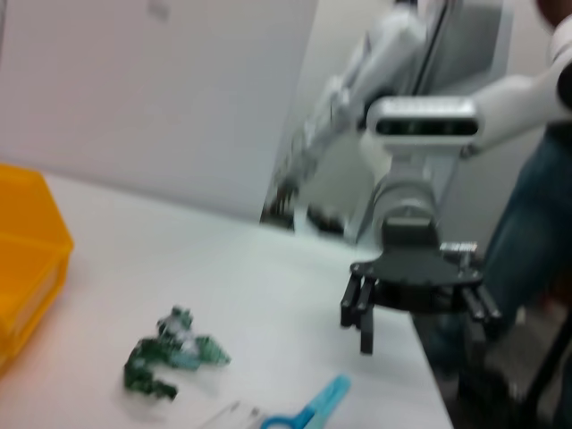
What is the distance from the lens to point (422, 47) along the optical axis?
189.8cm

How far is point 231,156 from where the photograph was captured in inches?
31.36

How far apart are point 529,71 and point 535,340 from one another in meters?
1.187

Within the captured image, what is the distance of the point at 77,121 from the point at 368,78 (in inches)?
51.87

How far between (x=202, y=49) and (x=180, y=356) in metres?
0.449

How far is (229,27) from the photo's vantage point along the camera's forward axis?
0.728 m

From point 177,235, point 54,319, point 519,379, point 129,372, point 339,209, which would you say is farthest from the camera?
point 339,209

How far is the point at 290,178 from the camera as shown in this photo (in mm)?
2129

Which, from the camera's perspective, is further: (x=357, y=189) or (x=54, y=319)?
(x=357, y=189)

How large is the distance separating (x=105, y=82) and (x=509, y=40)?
1585 mm

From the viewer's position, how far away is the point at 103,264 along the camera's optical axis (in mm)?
586

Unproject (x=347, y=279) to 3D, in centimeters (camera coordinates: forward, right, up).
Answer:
(71.0, 8.8, -8.2)

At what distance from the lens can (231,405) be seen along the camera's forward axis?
43.3cm

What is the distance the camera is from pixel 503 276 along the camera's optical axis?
1.456 m

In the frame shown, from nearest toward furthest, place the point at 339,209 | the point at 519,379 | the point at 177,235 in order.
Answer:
the point at 177,235, the point at 519,379, the point at 339,209

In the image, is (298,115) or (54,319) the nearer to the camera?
(54,319)

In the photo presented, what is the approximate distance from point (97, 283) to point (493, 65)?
1754 millimetres

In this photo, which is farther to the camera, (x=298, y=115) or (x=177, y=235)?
(x=298, y=115)

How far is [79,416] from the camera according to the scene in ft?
1.263

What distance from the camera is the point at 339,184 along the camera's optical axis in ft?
7.863

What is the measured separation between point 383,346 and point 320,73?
7.115 ft

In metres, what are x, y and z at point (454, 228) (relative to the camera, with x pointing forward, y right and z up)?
(2.984, 0.952, -0.062)

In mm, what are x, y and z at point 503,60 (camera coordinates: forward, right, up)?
(1911, 777, 545)
